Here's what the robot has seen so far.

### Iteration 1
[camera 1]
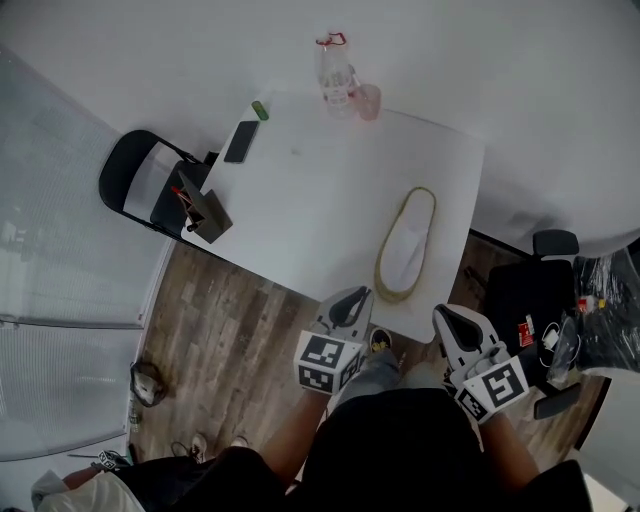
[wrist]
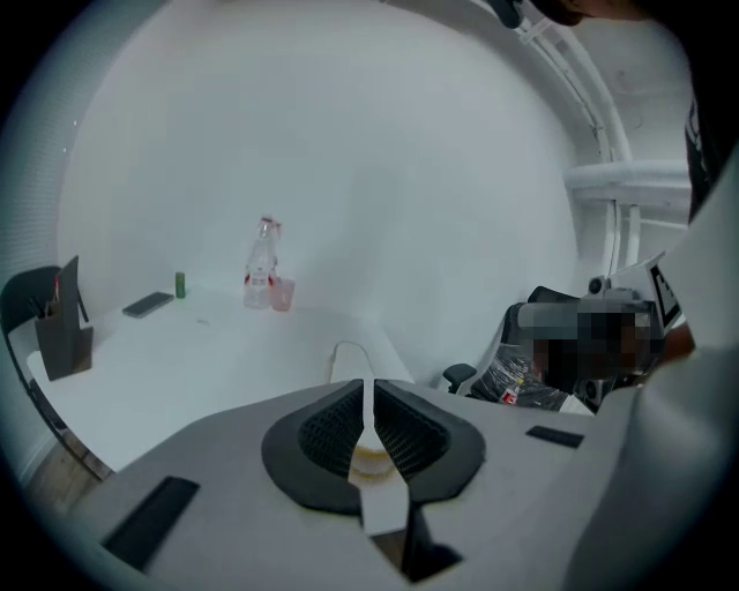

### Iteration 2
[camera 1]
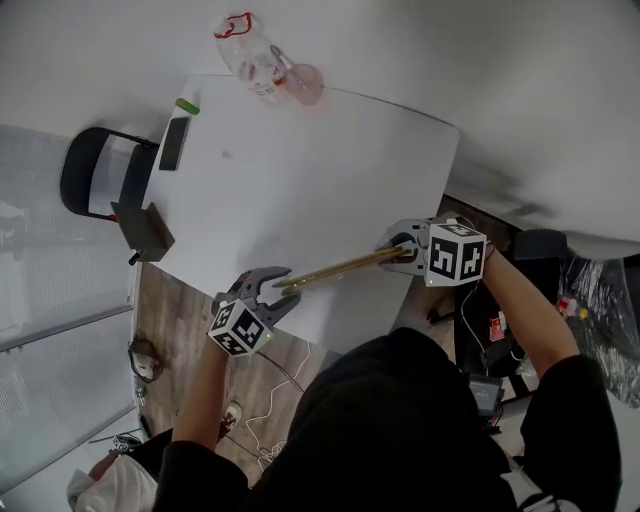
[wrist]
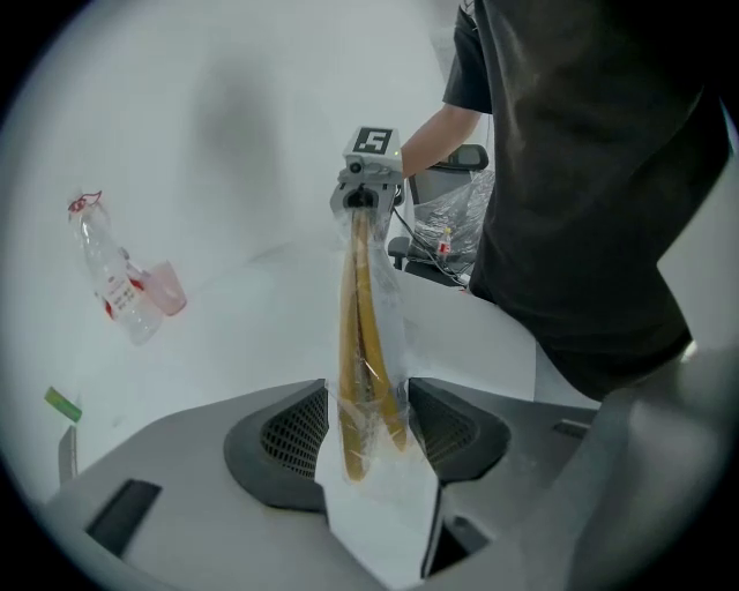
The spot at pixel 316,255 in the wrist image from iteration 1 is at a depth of 57.8 cm.
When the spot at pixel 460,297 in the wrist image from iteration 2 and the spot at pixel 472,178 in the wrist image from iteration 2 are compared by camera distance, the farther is the spot at pixel 472,178 in the wrist image from iteration 2.
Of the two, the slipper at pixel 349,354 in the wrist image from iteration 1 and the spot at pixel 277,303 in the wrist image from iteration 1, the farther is the spot at pixel 277,303 in the wrist image from iteration 1.
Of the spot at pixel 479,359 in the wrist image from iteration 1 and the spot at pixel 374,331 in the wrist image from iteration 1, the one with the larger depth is the spot at pixel 479,359 in the wrist image from iteration 1.
